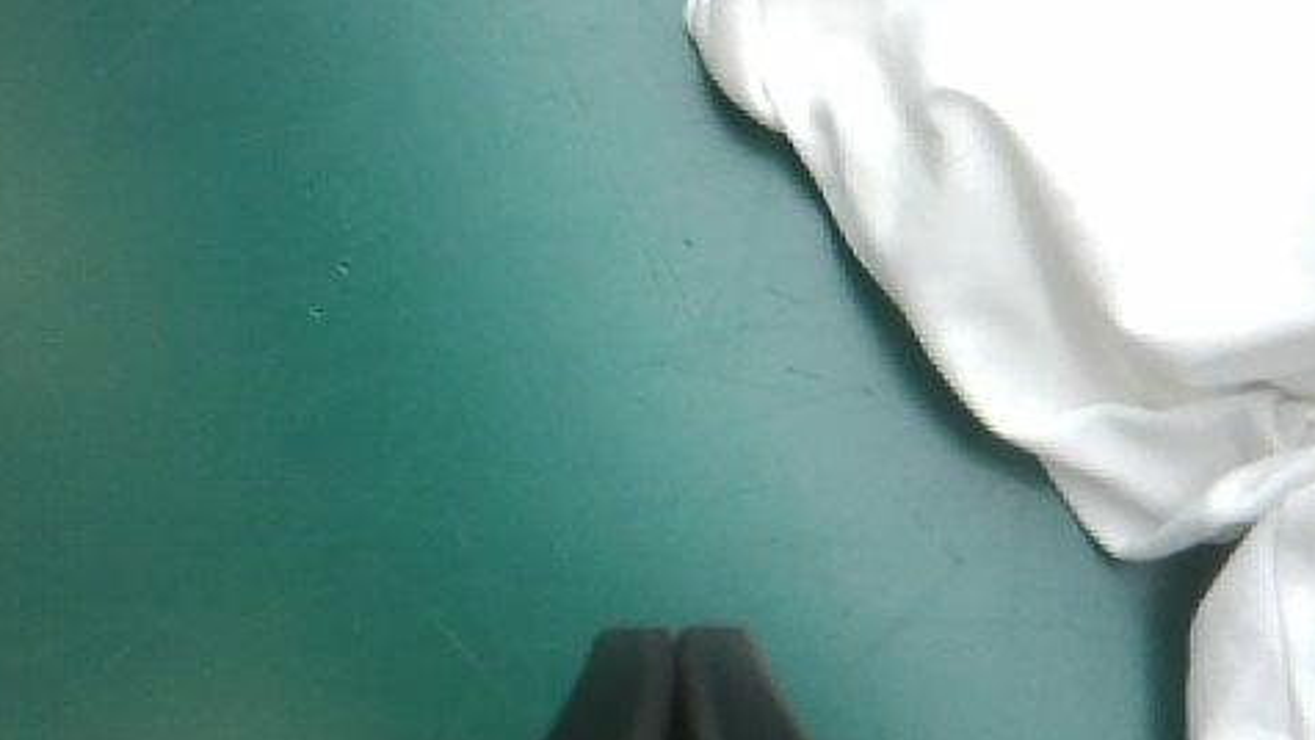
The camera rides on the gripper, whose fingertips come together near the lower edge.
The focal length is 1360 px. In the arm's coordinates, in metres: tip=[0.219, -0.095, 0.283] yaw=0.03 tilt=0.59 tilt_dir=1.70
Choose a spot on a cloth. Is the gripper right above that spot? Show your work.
Cloth: at (1164, 84)
Spot straight below the gripper: (739, 691)
Gap right in the image: about 0.103 m
Gap up in the image: about 0.136 m
Image right, in the arm's axes = (cos(yaw), sin(yaw)) = (cos(0.03), sin(0.03)) = (1.000, 0.030)
Image up, in the arm's axes = (-sin(yaw), cos(yaw)) = (-0.030, 1.000)
Move = gap right * image right + gap up * image up = 0.103 * (1.000, 0.030) + 0.136 * (-0.030, 1.000) = (0.099, 0.139) m
Target = tip + move = (0.219, -0.095) + (0.099, 0.139) = (0.318, 0.044) m
Distance to move = sqrt(0.099^2 + 0.139^2) = 0.171 m
Lined up (within 0.02 m)? 0.171 >= 0.02, so no
